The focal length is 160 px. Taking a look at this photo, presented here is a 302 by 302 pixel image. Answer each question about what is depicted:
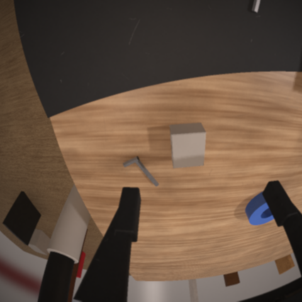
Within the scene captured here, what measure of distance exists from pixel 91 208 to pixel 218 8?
26.1 cm

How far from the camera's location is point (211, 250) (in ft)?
0.982

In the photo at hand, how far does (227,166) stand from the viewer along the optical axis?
0.534 feet

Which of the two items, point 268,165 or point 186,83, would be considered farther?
point 268,165

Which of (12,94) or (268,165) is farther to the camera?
(12,94)

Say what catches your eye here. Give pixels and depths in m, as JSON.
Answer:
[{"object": "hex key", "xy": [142, 168], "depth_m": 0.161}, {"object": "block", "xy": [187, 145], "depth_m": 0.127}]

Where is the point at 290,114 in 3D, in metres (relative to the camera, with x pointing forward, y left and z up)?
(0.122, -0.141, 0.038)

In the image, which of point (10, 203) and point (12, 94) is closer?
point (12, 94)

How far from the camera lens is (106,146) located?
0.154 m

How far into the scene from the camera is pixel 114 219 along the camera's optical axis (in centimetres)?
7.9

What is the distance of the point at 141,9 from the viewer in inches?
3.36

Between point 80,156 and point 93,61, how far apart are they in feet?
0.315

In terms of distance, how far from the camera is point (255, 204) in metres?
0.185

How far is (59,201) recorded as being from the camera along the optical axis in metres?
1.582

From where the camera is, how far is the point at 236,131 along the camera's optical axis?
0.455 feet

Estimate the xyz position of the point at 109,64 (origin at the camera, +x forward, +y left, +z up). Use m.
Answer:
(0.109, 0.032, 0.065)

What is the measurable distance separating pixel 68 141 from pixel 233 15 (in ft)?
0.597

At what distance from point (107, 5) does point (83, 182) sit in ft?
0.585
